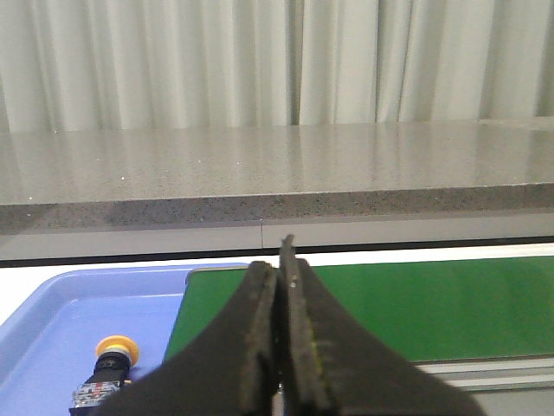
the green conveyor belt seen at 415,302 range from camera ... 378 mm
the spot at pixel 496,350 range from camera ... 315 mm
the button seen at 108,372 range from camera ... 355 mm
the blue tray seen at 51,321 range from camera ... 477 mm
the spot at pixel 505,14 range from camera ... 1214 mm
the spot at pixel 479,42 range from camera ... 1219 mm
